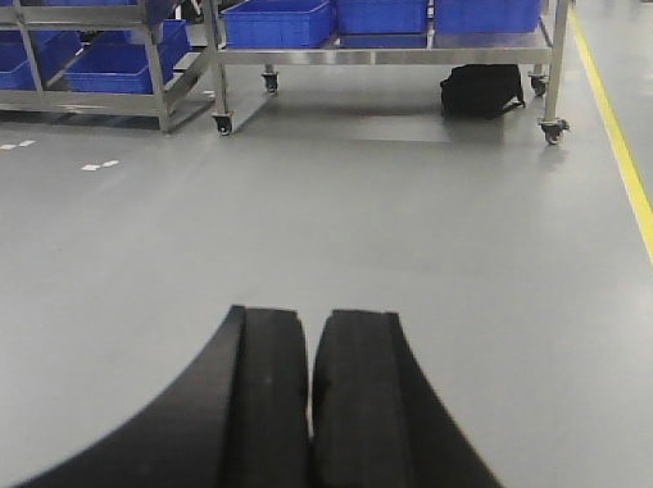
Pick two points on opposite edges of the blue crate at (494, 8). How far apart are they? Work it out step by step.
Real size ≈ 41.6 cm
Edges: (435, 8), (539, 8)
Size in pixels = 539 - 435 = 104 px
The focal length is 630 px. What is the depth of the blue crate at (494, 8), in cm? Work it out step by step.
Depth = focal length * real size / size in pixels = 630 * 41.6 / 104 = 252.0 cm
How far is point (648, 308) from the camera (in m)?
1.567
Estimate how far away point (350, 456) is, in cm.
7.9
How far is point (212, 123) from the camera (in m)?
2.970
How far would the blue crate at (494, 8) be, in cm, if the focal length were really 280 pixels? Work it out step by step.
Depth = focal length * real size / size in pixels = 280 * 41.6 / 104 = 112.0 cm
